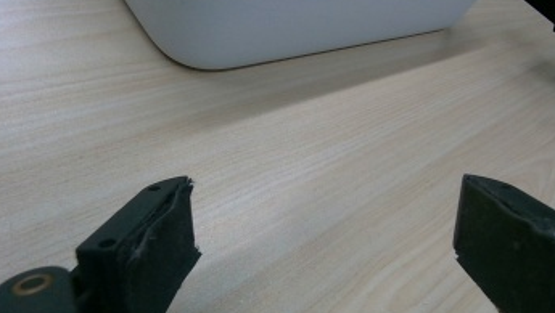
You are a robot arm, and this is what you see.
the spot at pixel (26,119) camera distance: 14.3 centimeters.
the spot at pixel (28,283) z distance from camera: 6.3 centimeters.
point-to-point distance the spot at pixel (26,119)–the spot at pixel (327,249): 13.3 centimeters.
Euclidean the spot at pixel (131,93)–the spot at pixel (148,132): 2.4 centimeters.
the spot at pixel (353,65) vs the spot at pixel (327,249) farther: The spot at pixel (353,65).
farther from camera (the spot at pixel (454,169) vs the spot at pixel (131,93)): The spot at pixel (454,169).
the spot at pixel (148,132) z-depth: 15.8 centimeters.
